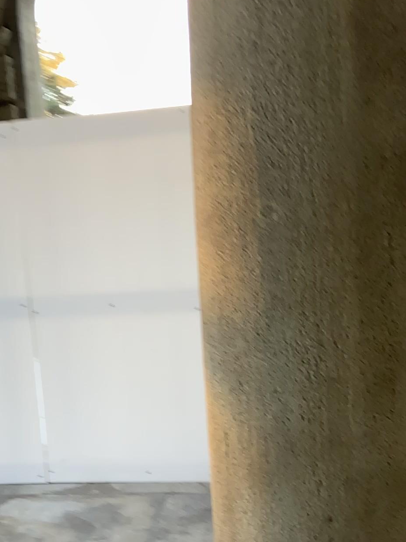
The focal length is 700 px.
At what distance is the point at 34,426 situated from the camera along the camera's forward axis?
4057 millimetres

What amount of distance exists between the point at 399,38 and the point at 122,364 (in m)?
3.25

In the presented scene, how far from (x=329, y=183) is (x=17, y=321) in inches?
132

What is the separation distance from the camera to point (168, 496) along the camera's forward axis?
3.84 meters

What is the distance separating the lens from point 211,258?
1007 mm

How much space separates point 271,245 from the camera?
928 mm

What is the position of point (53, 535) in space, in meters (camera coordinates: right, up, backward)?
(-0.74, -1.31, -3.36)

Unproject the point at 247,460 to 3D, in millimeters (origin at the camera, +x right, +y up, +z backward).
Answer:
(65, -272, -998)

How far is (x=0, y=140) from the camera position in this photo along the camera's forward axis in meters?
3.90

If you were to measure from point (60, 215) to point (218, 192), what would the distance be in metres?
3.04

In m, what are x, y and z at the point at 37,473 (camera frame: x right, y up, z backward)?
(-0.99, -1.20, -4.07)

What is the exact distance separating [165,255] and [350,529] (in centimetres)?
300

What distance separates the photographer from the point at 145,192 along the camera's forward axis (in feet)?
12.6

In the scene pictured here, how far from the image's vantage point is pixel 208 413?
1064 mm

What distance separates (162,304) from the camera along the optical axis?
3.90m

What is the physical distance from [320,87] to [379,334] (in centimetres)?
32

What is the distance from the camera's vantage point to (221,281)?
39.2 inches

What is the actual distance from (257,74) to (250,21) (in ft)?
0.22
